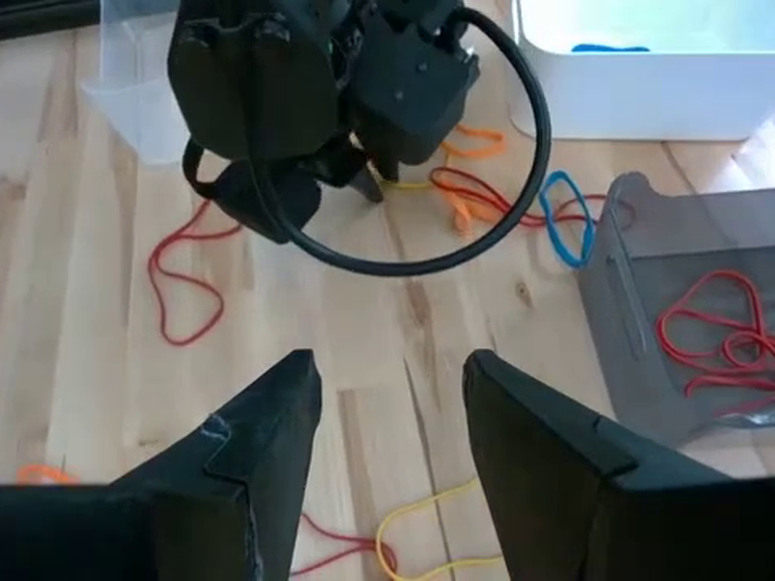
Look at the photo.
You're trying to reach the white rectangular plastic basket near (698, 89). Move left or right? right
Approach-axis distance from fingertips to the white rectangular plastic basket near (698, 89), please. about 270 millimetres
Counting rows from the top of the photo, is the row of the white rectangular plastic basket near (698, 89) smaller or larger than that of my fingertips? smaller
